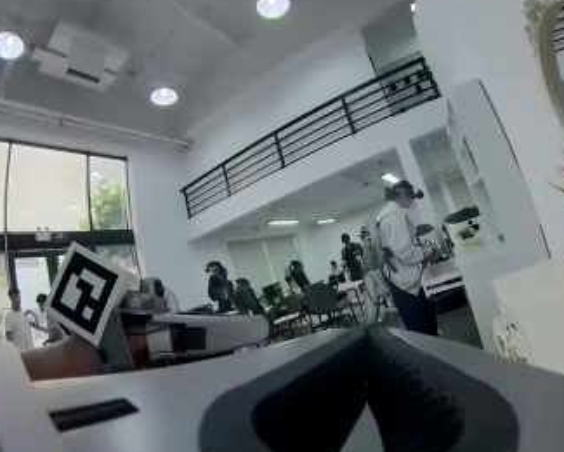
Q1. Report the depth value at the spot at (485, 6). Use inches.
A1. 27.5

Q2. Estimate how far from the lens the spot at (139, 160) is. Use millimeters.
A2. 5582

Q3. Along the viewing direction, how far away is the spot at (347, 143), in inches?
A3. 155.8

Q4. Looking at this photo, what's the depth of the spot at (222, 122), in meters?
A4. 5.629

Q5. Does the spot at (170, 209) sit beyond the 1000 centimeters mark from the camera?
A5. no

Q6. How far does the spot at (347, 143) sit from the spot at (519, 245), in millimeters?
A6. 3206

